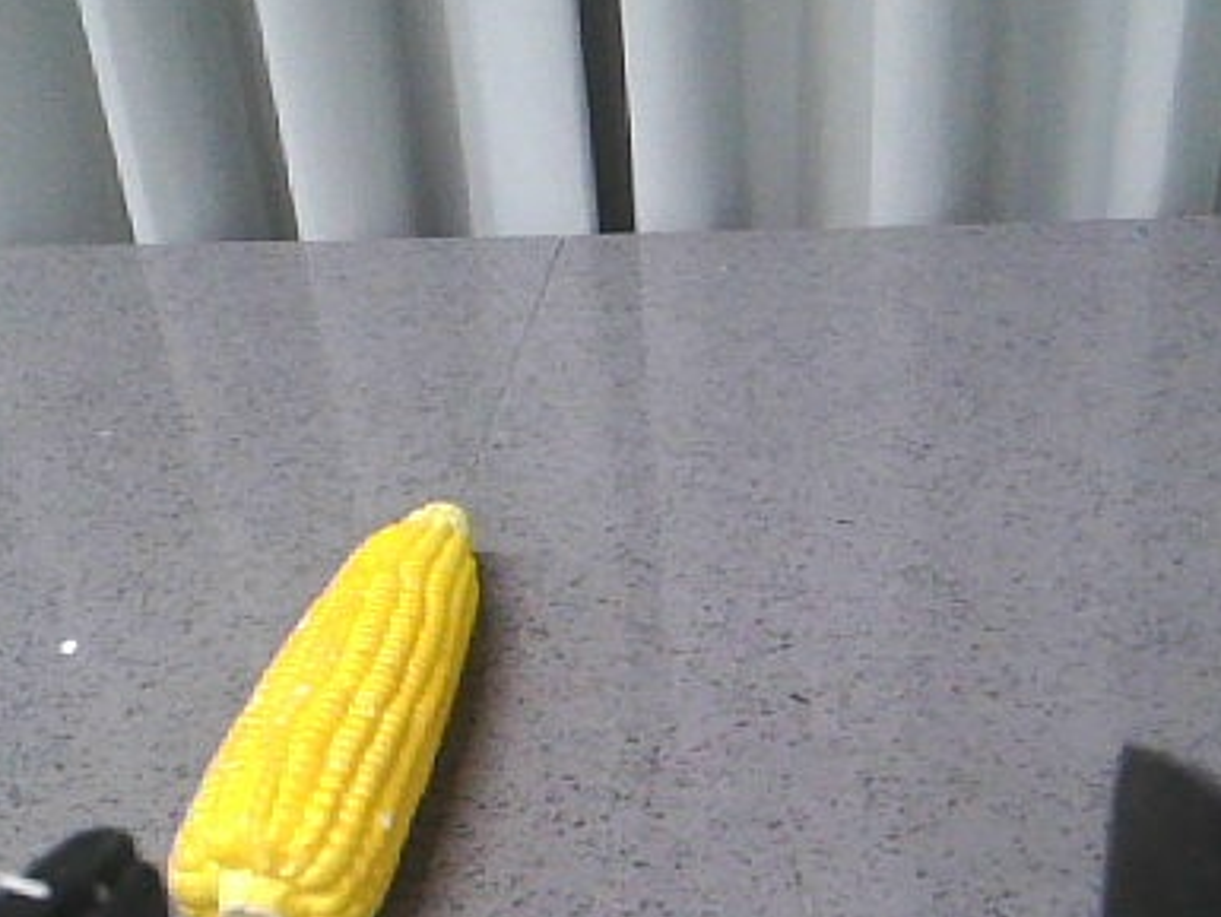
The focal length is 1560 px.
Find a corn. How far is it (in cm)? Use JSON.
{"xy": [283, 864], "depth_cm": 35.1}
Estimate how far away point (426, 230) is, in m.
0.819
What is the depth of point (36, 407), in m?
0.648
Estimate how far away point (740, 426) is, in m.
0.590
